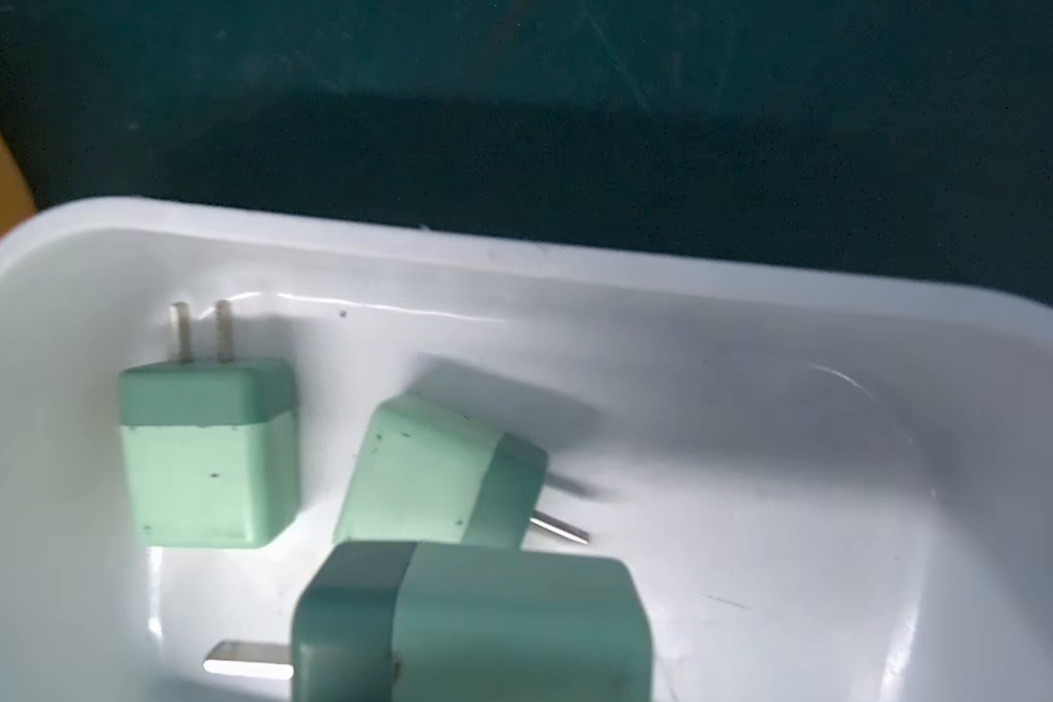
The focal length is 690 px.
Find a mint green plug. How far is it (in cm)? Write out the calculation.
Position in the image: (450, 478)
Opposite edges: (357, 461), (533, 517)
Size in the image = √((533 − 357)² + (517 − 461)²) = 185 px
Actual size ≈ 4.7 cm
Depth = focal length × actual size / size in the image = 690 × 4.7 / 185 = 17.5 cm
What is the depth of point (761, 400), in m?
0.180
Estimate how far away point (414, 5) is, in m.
0.186
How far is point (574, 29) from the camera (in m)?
0.180
